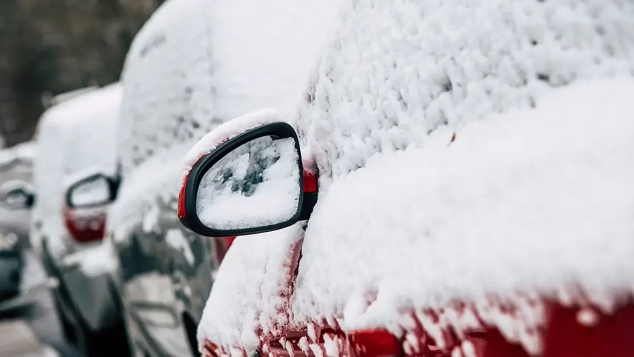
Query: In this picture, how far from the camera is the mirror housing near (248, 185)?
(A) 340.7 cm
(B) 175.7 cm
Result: (B)
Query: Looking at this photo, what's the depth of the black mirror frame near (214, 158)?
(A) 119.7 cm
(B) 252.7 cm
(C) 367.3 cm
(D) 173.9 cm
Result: (D)
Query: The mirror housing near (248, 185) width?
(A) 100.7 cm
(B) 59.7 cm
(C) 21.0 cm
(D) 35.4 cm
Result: (C)
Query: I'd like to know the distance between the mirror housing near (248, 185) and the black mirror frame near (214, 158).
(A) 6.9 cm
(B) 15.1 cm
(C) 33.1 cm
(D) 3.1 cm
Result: (A)
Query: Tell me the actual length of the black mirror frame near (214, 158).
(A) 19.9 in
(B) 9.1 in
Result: (B)
